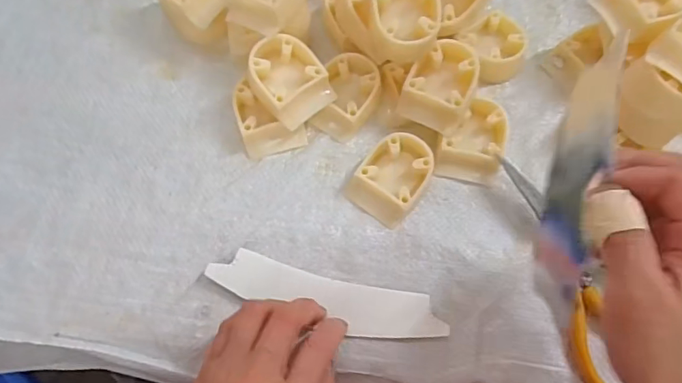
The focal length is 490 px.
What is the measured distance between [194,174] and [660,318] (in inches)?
11.45

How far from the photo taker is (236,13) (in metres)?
0.36

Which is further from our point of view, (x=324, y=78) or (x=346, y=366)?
(x=324, y=78)

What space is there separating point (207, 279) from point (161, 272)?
0.03 m

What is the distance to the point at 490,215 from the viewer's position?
349 millimetres

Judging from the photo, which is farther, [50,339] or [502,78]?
[502,78]

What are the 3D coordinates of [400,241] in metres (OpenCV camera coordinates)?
(0.041, 0.035, 0.341)

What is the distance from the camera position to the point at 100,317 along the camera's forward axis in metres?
0.32

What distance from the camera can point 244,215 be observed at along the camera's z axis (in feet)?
1.13

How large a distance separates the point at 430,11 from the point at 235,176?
0.592 ft

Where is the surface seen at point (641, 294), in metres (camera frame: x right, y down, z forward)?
(0.124, 0.042, 0.203)

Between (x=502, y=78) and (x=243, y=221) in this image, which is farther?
(x=502, y=78)

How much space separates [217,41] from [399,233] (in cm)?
21.7

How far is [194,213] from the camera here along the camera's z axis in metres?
0.34

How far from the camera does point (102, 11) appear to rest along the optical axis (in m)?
0.40

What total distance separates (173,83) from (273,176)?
0.11 meters

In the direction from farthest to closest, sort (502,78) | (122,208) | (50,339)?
(502,78) → (122,208) → (50,339)

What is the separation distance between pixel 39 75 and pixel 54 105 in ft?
0.10

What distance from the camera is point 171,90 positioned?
0.38 meters

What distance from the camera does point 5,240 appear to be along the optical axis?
1.085ft

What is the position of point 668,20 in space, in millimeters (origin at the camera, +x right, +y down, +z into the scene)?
(221, -115, 331)

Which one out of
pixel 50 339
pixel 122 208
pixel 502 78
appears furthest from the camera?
pixel 502 78

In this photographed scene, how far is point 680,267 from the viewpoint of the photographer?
0.680 ft
